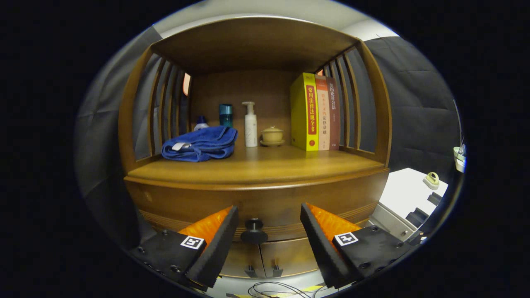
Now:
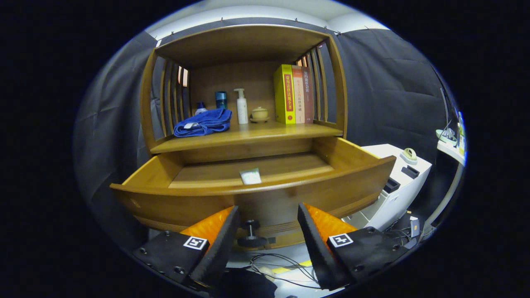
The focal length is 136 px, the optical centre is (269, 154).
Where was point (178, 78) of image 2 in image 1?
[175, 83]
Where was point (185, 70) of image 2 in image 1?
[187, 75]
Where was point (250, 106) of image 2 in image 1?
[261, 125]
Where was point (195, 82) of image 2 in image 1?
[197, 90]
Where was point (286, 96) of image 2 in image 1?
[308, 114]
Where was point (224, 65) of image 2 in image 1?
[232, 72]
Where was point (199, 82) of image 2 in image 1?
[202, 92]
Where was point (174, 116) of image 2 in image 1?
[165, 131]
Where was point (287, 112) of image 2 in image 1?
[309, 136]
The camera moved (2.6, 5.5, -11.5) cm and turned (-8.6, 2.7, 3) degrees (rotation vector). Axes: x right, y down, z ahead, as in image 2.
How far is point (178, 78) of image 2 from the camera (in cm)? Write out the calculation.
In image 1: (175, 83)
Lens distortion: too large to triangulate
Depth ≈ 37.9 cm
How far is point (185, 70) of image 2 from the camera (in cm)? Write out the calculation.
In image 1: (187, 75)
Lens distortion: too large to triangulate
Depth ≈ 44.7 cm
